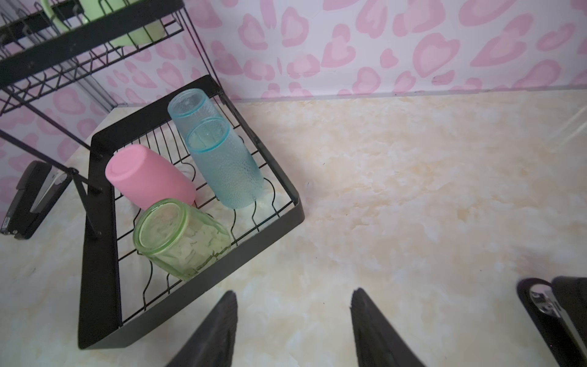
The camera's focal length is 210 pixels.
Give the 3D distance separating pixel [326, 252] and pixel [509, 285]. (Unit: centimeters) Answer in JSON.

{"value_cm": 20.8}

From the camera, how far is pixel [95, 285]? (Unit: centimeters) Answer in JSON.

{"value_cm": 26.6}

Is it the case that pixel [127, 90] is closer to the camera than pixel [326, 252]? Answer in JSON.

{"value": false}

